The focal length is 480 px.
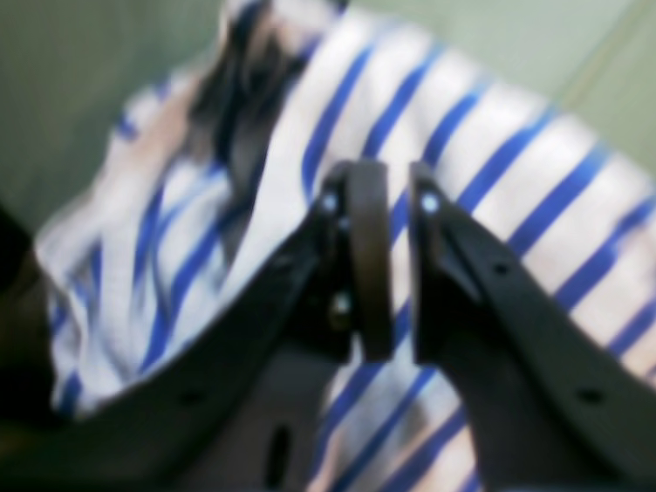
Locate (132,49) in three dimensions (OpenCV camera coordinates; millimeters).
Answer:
(-122, -125, 319)

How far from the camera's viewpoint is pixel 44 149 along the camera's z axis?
0.315 metres

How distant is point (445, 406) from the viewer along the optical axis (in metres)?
0.194

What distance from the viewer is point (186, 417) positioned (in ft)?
0.190

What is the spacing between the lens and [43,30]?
1.139 feet

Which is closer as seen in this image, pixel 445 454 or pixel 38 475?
pixel 38 475

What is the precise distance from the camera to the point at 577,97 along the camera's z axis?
226 millimetres

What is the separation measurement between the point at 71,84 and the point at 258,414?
0.326 m

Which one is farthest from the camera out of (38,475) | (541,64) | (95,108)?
(95,108)

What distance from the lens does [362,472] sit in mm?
200

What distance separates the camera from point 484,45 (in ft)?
0.826

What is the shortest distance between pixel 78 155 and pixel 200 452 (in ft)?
0.967

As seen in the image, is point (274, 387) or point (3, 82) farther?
point (3, 82)

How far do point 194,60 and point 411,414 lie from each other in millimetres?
241

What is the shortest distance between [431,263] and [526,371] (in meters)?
0.034

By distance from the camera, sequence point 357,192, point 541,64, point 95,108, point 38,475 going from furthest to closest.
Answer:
point 95,108 > point 541,64 > point 357,192 > point 38,475

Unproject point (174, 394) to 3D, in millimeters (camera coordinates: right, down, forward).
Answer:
(-18, 18, 62)

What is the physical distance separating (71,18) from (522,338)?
1.248ft

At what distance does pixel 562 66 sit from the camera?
0.234m

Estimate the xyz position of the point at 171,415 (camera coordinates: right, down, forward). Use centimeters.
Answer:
(-1.8, 1.9, 5.9)

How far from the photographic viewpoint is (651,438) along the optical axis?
1.84 inches

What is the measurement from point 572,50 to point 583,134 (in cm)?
5.3

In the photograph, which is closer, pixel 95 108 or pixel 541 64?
pixel 541 64
